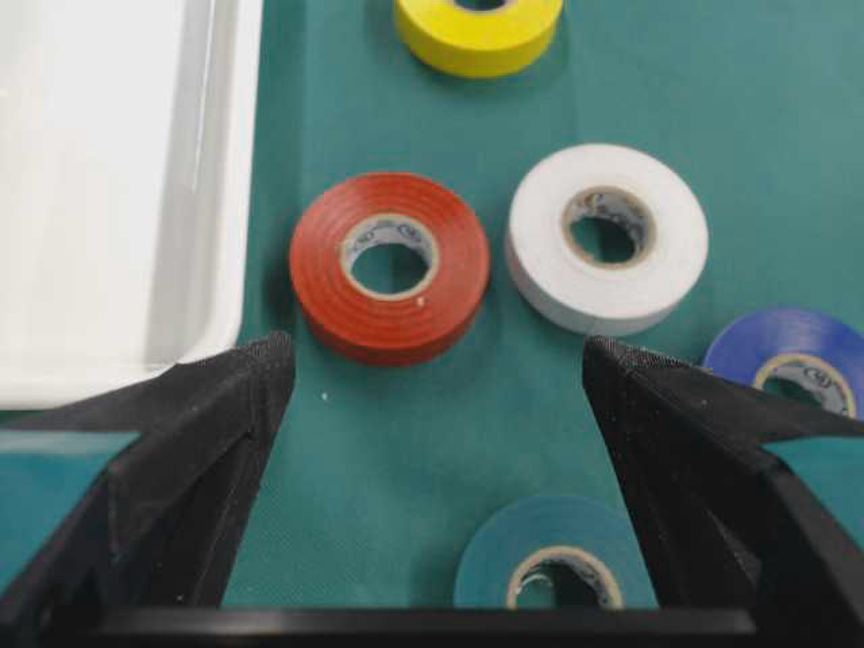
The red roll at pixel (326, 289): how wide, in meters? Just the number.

0.074

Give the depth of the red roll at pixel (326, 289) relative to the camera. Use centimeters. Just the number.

31.8

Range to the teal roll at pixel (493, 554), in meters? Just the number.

0.289

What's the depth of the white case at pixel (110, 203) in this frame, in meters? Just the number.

0.344

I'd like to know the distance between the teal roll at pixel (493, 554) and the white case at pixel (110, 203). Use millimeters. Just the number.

201

